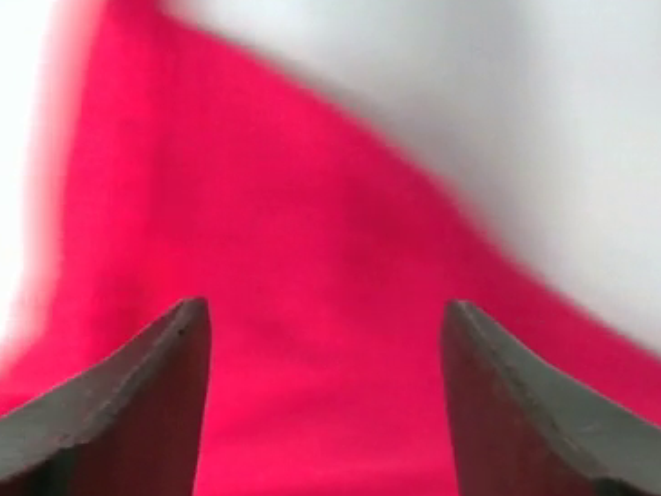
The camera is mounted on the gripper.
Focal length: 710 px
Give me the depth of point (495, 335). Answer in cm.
roughly 11.0 cm
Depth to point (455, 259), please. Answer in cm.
roughly 22.5 cm
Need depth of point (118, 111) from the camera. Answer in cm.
roughly 27.0 cm
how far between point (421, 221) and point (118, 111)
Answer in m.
roughly 0.123 m
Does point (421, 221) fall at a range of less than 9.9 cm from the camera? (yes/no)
no
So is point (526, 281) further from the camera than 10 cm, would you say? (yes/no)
yes
